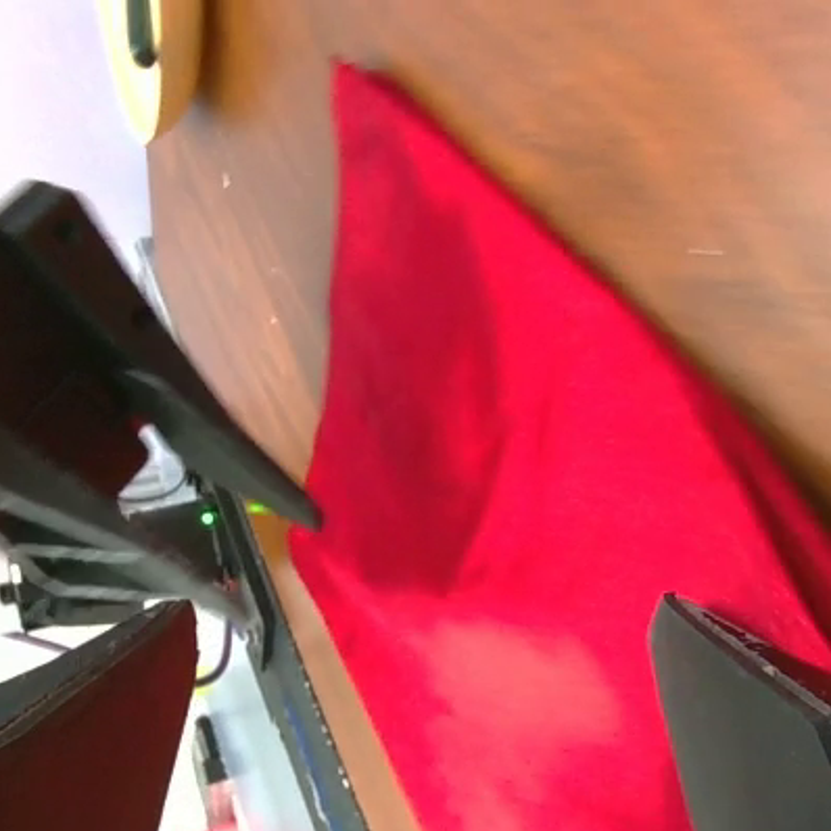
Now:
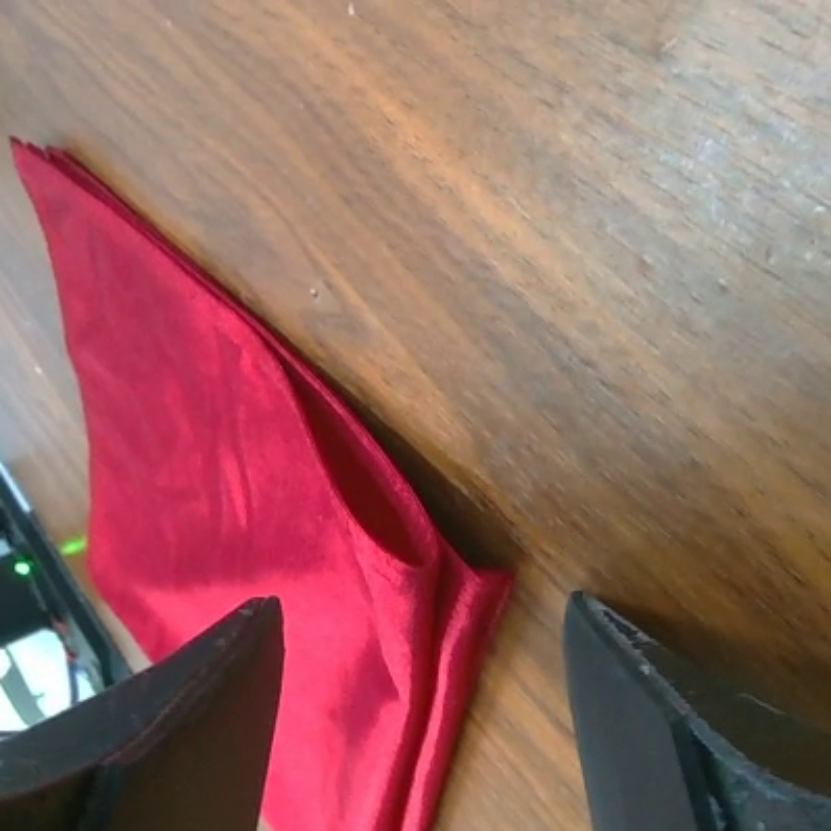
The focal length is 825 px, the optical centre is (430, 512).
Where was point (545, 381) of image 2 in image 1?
out of view
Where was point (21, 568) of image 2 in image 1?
[206, 518]
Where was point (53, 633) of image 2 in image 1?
[222, 589]
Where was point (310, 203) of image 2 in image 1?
[740, 135]
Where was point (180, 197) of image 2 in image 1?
[524, 129]
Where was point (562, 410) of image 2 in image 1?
out of view
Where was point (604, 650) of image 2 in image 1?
on the gripper
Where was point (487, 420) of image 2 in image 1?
out of view
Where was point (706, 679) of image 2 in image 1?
on the gripper
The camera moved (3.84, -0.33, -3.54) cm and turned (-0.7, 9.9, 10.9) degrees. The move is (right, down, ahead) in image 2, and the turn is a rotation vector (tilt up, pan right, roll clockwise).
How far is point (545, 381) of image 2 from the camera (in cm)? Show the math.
Same point in image 1: out of view, so can't triangulate
Depth by eye: about 13.5 cm
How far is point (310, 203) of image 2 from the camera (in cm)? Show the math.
Same point in image 1: (740, 135)
Lens distortion: small
With the camera's turn undone = (740, 135) rotated by (0.7, -9.9, -10.9) degrees = (514, 101)
Shift in x = 514 - 310 = 204 px
Pixels from centre = 514 - 430 = 84 px
Depth = (focal length * move right - pixels from centre * move ahead) / shift = (825 * 3.84 - 84 * (-3.54)) / 204 = (3168 - (-297.36)) / 204 = 3465.36 / 204 = 17.0 cm
